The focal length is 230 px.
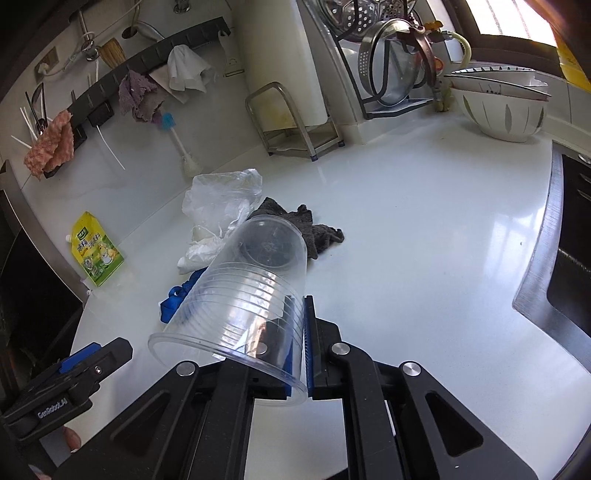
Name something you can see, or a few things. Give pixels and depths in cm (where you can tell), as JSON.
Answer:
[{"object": "pot-lid rack", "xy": [386, 113], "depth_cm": 31.8}, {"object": "clear ribbed plastic cup", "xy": [244, 295]}]

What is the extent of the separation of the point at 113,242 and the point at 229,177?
1.677 feet

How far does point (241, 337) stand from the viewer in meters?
0.078

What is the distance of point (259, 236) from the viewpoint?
0.434 ft

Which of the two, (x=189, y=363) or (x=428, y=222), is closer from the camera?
(x=189, y=363)

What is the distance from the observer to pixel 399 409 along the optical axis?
5.7cm

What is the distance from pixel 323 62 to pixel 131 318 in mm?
522

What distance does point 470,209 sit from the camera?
165 millimetres

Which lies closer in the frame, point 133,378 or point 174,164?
point 133,378

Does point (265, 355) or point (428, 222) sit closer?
point (265, 355)

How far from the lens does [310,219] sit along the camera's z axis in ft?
0.763

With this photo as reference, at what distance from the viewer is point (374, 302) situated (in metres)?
0.146

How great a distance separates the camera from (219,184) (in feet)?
0.615

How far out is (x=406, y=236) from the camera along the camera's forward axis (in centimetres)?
17.7

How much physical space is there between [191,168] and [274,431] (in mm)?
550

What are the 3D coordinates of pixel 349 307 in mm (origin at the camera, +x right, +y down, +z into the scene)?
(36, 38, 152)

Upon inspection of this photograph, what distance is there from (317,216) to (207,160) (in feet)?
1.320

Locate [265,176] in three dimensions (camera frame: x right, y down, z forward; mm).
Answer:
(-63, -152, 437)
